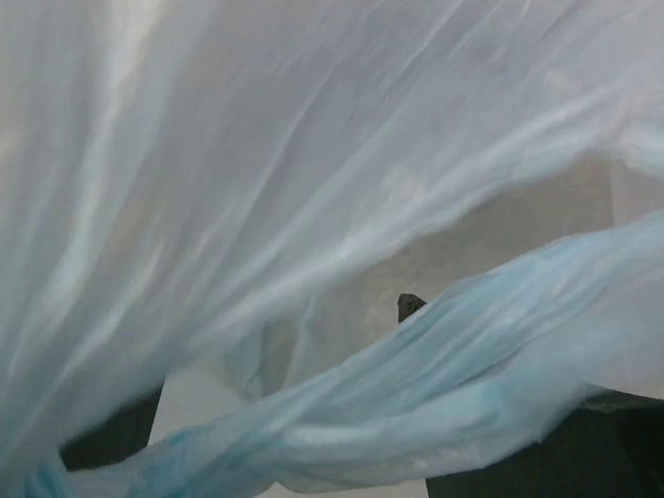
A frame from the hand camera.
> Tell me how far into the scene point (343, 236) sits, measured from the camera. Report lengths in cm. Answer in JSON.
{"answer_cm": 28.8}
> Can you tell me which is farther away, point (446, 266) or point (138, 402)? Answer in JSON.
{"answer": "point (446, 266)"}
> What is the distance between the camera and point (459, 173) in cm? Answer in JSON.
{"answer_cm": 28.5}
> Find the distance between point (193, 329) and the camera. Report lengths in cm. Answer in JSON.
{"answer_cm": 27.1}
> Point (500, 37) — depth in cm? Answer in JSON.
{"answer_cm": 29.1}
> Distance of point (259, 369) from the lens in cm? Answer in JSON.
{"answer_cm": 27.8}
> How much is the distance from point (459, 173) to point (343, 236) in cm? Answer in JSON.
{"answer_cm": 8.1}
